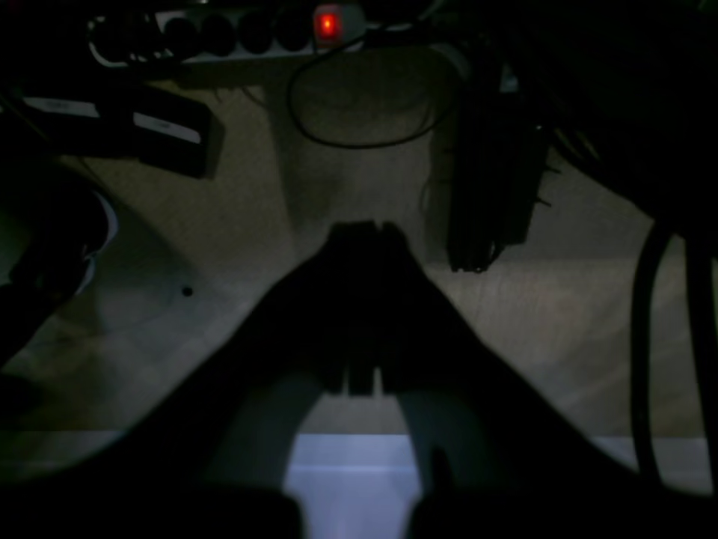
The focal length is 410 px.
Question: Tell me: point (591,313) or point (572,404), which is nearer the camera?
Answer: Point (591,313)

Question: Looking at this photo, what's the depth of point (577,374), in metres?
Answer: 1.004m

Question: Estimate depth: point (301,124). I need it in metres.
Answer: 0.614m

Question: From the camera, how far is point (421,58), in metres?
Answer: 0.552m

